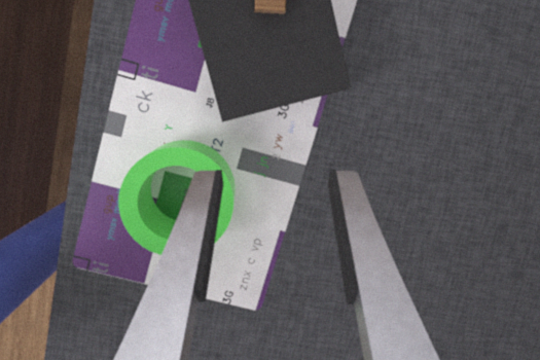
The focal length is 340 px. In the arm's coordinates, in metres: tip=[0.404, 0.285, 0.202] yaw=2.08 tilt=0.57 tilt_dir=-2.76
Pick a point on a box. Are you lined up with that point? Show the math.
Box: pixel (262, 42)
Going straight down, the gripper lands at: (255, 116)
Offset right in the picture ≈ 0.005 m
Offset up in the picture ≈ 0.073 m
Picture right, in the arm's axes = (cos(yaw), sin(yaw)) = (cos(2.08), sin(2.08)) = (-0.487, 0.873)
Picture up, in the arm's axes = (-sin(yaw), cos(yaw)) = (-0.873, -0.487)
Move = offset right × picture right + offset up × picture up = 0.005 × (-0.487, 0.873) + 0.073 × (-0.873, -0.487) = (-0.066, -0.031) m
Goal = tip + move = (0.404, 0.285) + (-0.066, -0.031) = (0.338, 0.254) m
Distance to move = √((-0.066)² + (-0.031)²) = 0.073 m
Lined up (within 0.02 m)? 0.073 ≥ 0.02, so no
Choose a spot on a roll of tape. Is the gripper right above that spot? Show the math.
Roll of tape: pixel (143, 204)
Going straight down, the gripper lands at: (255, 116)
Offset right in the picture ≈ -0.116 m
Offset up in the picture ≈ -0.087 m
Picture right, in the arm's axes = (cos(yaw), sin(yaw)) = (cos(2.08), sin(2.08)) = (-0.487, 0.873)
Picture up, in the arm's axes = (-sin(yaw), cos(yaw)) = (-0.873, -0.487)
Move = offset right × picture right + offset up × picture up = -0.116 × (-0.487, 0.873) + (-0.087) × (-0.873, -0.487) = (0.132, -0.059) m
Goal = tip + move = (0.404, 0.285) + (0.132, -0.059) = (0.536, 0.226) m
Distance to move = √(0.132² + (-0.059)²) = 0.145 m
Lined up (within 0.02 m)? 0.145 ≥ 0.02, so no
